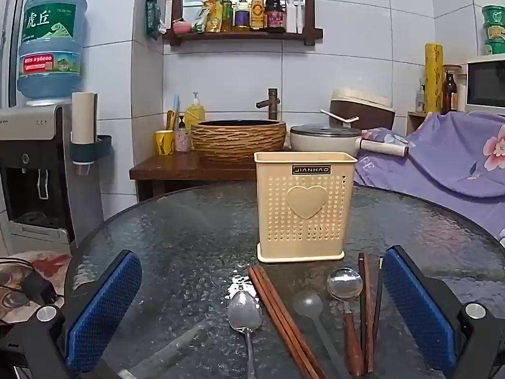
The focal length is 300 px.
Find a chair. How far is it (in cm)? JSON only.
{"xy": [20, 289], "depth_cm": 40.1}
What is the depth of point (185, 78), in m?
1.42
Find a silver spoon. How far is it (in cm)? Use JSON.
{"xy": [247, 343], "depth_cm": 26.6}
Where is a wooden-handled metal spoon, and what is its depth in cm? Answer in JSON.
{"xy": [346, 316], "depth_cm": 29.7}
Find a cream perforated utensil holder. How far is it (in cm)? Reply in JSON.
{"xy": [303, 209], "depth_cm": 41.7}
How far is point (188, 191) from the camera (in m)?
0.78
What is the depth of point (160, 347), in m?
0.25
